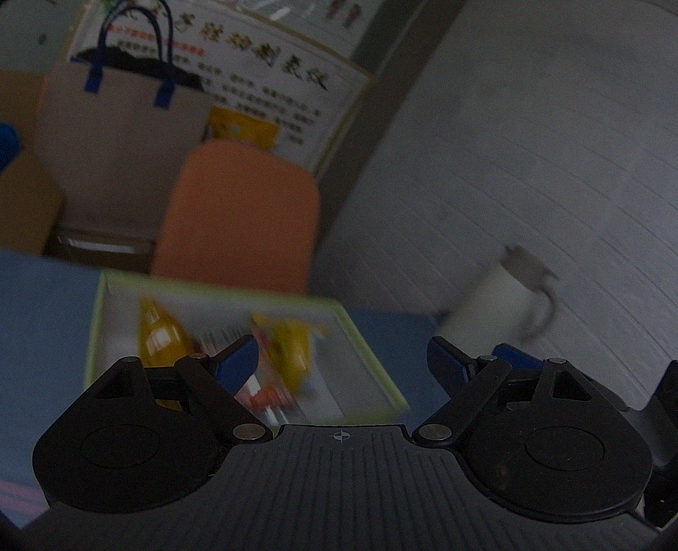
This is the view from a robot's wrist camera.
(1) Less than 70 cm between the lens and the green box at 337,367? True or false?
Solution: True.
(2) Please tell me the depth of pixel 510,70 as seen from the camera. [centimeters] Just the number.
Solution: 67.5
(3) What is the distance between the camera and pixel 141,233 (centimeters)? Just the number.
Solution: 66.5
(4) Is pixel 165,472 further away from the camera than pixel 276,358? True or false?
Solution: False.
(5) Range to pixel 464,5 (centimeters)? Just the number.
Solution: 81.5
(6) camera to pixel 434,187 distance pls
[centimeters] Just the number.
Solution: 85.8
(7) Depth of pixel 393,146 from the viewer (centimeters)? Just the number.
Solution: 102.5
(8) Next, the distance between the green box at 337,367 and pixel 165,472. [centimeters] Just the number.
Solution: 34.6
